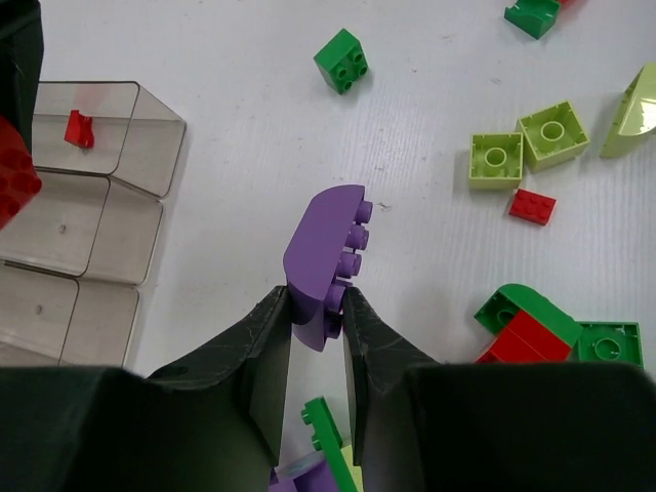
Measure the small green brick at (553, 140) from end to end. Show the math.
Real size: about 3.5 cm
Endpoints: (542, 111), (561, 162)
Size in the image = sqrt((561 - 542)^2 + (162 - 111)^2) = 54 px
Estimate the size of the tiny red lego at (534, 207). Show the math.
Real size: about 2.3 cm
Endpoints: (513, 201), (550, 212)
Size in the image = sqrt((550 - 513)^2 + (212 - 201)^2) = 39 px
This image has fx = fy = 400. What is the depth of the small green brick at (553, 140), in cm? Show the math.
Distance from the camera = focal length * real size / size in the image = 400 * 3.5 / 54 = 25.9 cm
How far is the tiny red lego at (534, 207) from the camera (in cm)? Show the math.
Distance from the camera = focal length * real size / size in the image = 400 * 2.3 / 39 = 23.6 cm
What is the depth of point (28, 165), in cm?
19.3
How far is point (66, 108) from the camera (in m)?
0.412
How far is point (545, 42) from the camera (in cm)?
27.9
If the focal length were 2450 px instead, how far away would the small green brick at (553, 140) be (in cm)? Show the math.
Distance from the camera = focal length * real size / size in the image = 2450 * 3.5 / 54 = 158.8 cm
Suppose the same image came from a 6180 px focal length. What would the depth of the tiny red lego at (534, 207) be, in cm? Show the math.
Distance from the camera = focal length * real size / size in the image = 6180 * 2.3 / 39 = 364.5 cm
